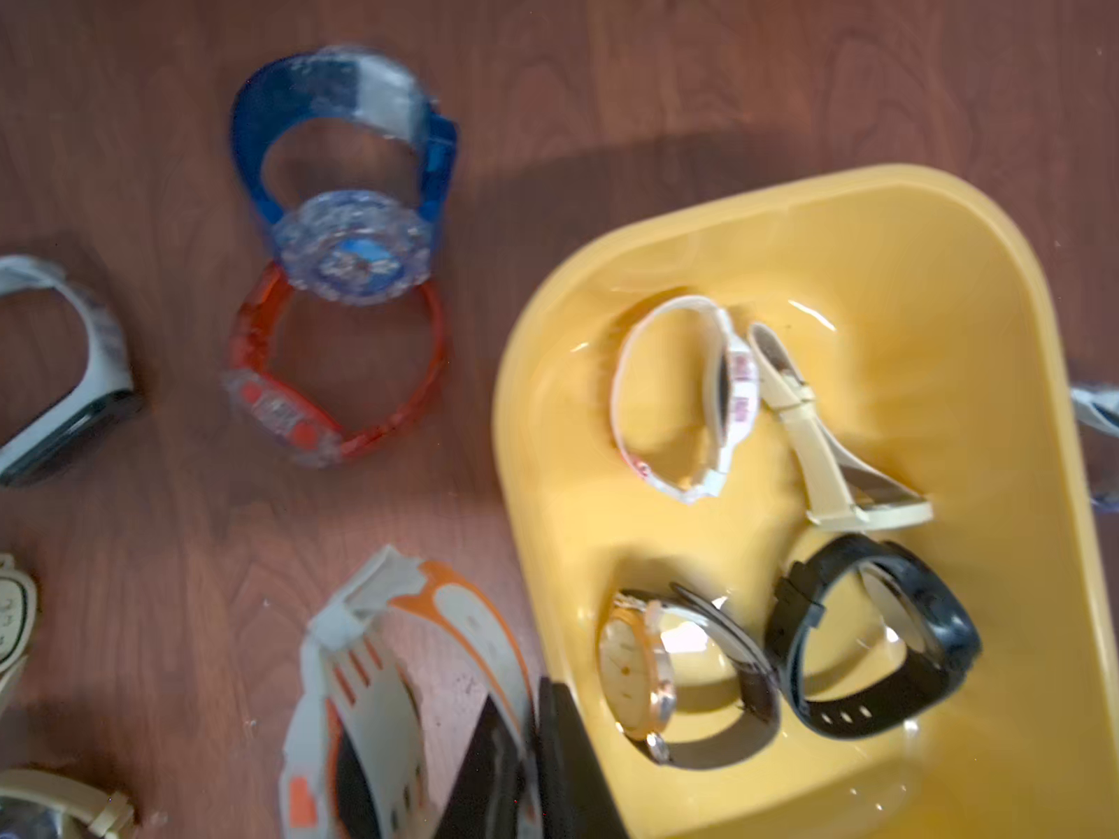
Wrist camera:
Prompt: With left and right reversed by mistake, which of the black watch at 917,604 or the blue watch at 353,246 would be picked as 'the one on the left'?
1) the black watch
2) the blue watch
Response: 1

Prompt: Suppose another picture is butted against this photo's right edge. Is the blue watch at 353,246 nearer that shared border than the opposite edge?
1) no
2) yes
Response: 1

